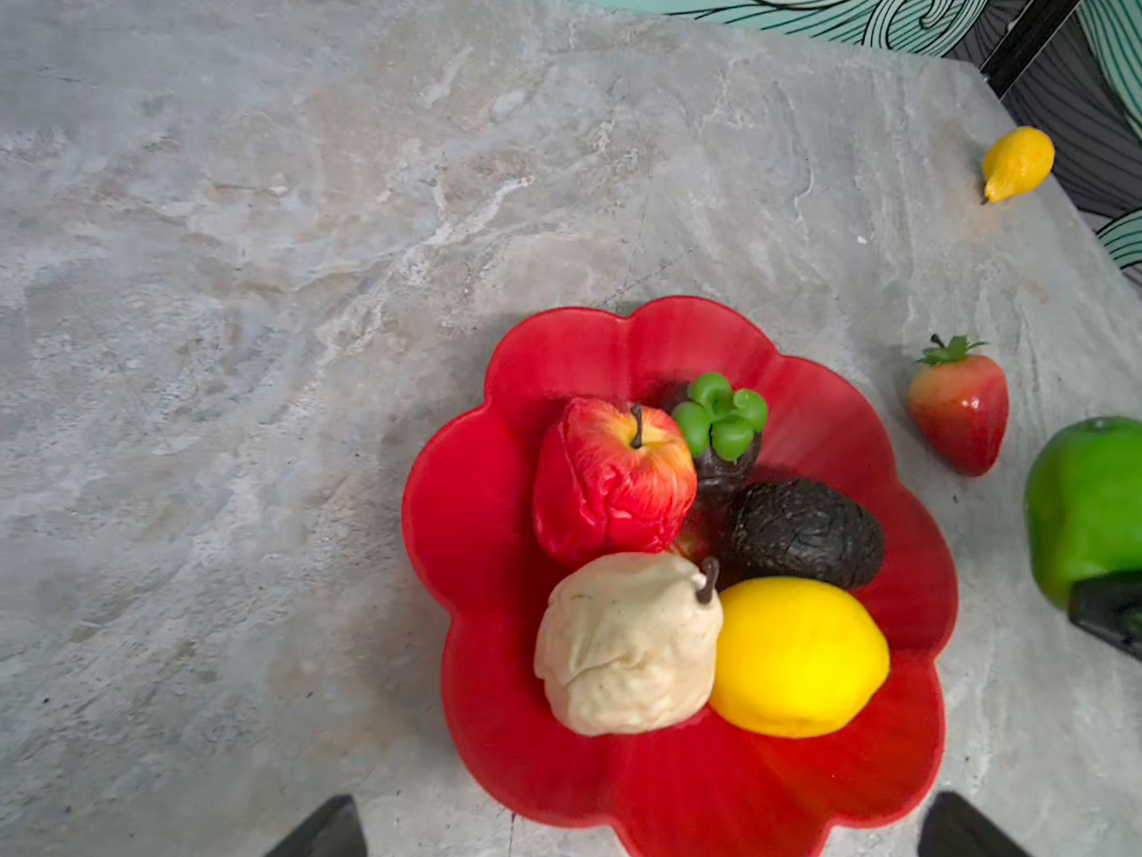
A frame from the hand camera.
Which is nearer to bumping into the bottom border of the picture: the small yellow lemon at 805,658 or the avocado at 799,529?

The small yellow lemon

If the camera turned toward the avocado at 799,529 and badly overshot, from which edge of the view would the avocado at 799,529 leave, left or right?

Left

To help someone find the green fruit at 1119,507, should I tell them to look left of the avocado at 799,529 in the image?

No

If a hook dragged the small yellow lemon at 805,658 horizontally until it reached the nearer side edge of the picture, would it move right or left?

Right

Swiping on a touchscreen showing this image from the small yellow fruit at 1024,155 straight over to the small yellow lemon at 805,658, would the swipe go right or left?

Left

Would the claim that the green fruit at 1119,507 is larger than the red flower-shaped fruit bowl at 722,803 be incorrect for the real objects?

Yes

